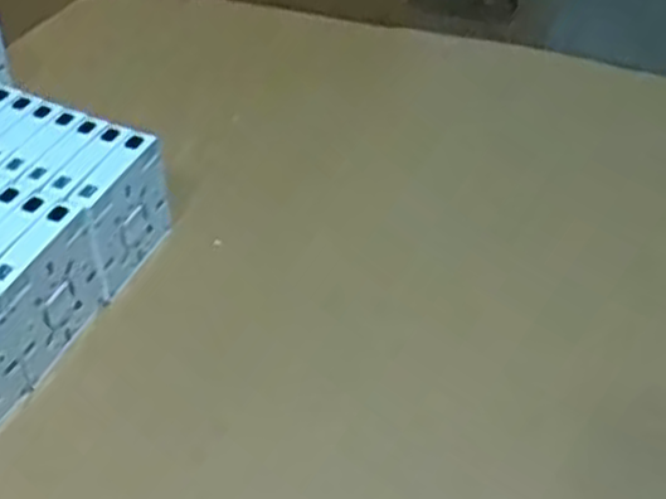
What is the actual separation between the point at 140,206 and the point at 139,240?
2.6cm

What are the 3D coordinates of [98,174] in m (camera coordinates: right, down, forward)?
(-0.156, -0.050, 0.627)

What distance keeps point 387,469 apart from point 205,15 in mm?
498

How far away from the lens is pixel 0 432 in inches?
22.85

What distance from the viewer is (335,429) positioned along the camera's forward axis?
0.64m

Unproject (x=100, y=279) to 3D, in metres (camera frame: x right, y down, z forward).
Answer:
(-0.160, 0.020, 0.647)

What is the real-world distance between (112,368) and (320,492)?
0.16 m

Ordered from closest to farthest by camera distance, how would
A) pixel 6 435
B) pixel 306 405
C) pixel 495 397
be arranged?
pixel 6 435 < pixel 306 405 < pixel 495 397

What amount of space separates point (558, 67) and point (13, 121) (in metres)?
0.51

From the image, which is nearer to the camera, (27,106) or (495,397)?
(27,106)

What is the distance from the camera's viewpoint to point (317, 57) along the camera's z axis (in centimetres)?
94.0

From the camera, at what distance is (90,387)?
0.63 m

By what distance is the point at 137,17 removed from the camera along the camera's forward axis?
3.041 ft

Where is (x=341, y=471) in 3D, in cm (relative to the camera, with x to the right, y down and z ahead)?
(0.5, 14.6, 63.5)

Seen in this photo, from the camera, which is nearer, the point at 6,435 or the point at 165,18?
the point at 6,435

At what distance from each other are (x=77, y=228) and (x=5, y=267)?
2.31 inches

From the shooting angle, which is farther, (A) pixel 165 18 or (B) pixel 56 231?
(A) pixel 165 18

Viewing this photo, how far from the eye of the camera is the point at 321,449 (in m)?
0.64

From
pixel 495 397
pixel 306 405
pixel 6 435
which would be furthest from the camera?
pixel 495 397

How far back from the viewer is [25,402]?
0.59 meters

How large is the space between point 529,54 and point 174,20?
0.34 metres

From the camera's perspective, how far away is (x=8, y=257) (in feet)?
1.86

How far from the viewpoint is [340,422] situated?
637 millimetres
